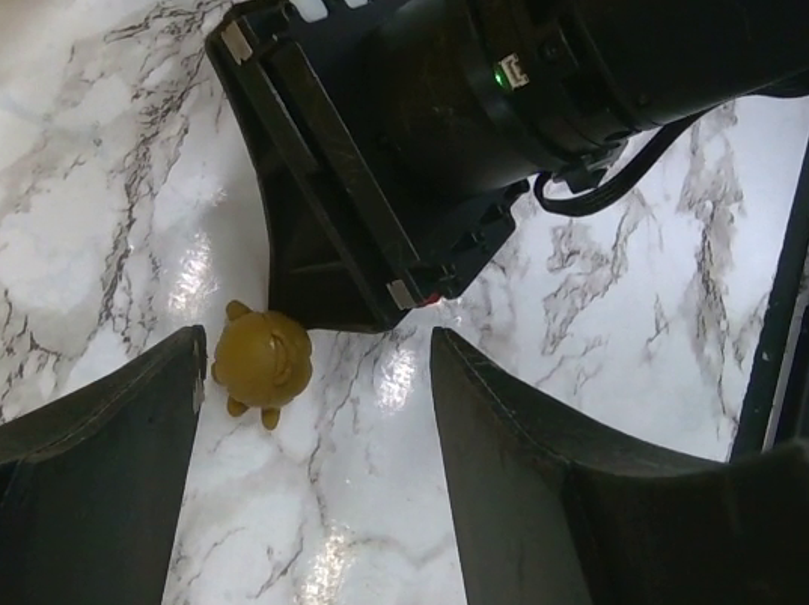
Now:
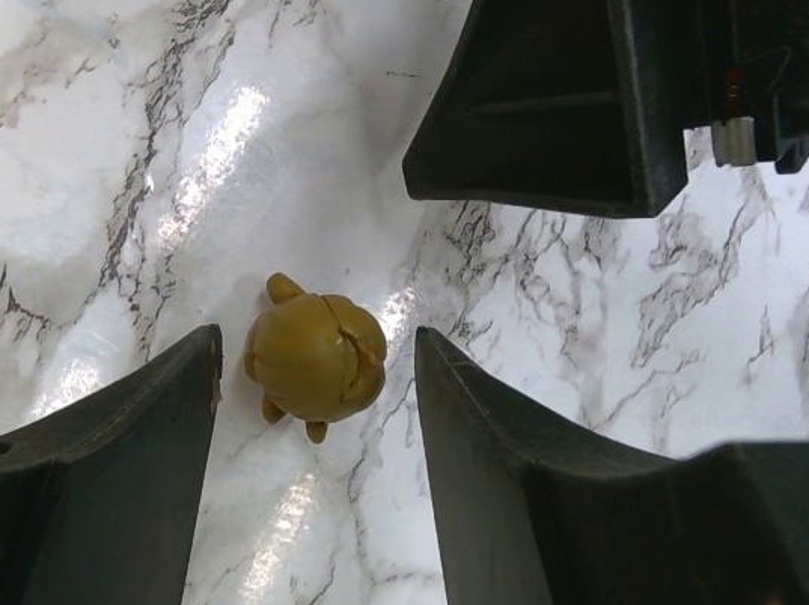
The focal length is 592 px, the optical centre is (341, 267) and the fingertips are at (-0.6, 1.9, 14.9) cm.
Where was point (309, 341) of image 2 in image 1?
[252, 345]
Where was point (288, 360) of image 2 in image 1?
[238, 361]
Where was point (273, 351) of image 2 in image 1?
[227, 357]
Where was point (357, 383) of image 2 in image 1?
[286, 371]
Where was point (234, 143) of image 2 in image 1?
[193, 207]
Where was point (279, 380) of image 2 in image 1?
[235, 378]
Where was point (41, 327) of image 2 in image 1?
[56, 360]
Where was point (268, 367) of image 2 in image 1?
[227, 369]
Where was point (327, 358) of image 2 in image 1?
[263, 355]
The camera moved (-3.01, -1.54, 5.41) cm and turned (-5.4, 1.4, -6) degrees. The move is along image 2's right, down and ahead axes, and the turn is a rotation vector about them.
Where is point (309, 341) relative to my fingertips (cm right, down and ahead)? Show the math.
In image 1: (252, 345)
Lens distortion: small
With the camera's turn undone = (252, 345) rotated by (5.4, -1.4, 6) degrees = (233, 279)
Disparity in x = 233 - 309 = -76 px
Pixels from centre = 233 - 341 = -108 px
Depth = (focal length * move right - pixels from centre * move ahead) / disparity = (592 * (-3.01) - (-108) * 5.41) / (-76) = (-1781.92 - (-584.28)) / (-76) = -1197.64 / (-76) = 15.8 cm
Right of the camera = (x - centre x) * depth / focal length = (309 - 341) * 15.8 / 592 = -0.9 cm
Down from the camera = (y - centre y) * depth / focal length = (341 - 267) * 15.8 / 592 = 2.0 cm
Offset = (right, down, depth) - fingertips = (-0.9, 2.0, 15.8) - (-0.6, 1.9, 14.9) = (-0.3, 0.1, 0.9) cm
Would the fingertips close on that exact spot? yes
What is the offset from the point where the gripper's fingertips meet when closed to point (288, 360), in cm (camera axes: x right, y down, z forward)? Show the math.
In image 1: (238, 361)
Lens distortion: small
With the camera's turn undone = (238, 361) rotated by (5.4, -1.4, 6) degrees = (218, 293)
Disparity in x = 218 - 288 = -70 px
Pixels from centre = 218 - 341 = -123 px
Depth = (focal length * move right - pixels from centre * move ahead) / disparity = (592 * (-3.01) - (-123) * 5.41) / (-70) = (-1781.92 - (-665.43)) / (-70) = -1116.49 / (-70) = 15.9 cm
Right of the camera = (x - centre x) * depth / focal length = (288 - 341) * 15.9 / 592 = -1.4 cm
Down from the camera = (y - centre y) * depth / focal length = (360 - 267) * 15.9 / 592 = 2.5 cm
Offset = (right, down, depth) - fingertips = (-1.4, 2.5, 15.9) - (-0.6, 1.9, 14.9) = (-0.8, 0.6, 1.0) cm
Would the fingertips close on that exact spot? maybe
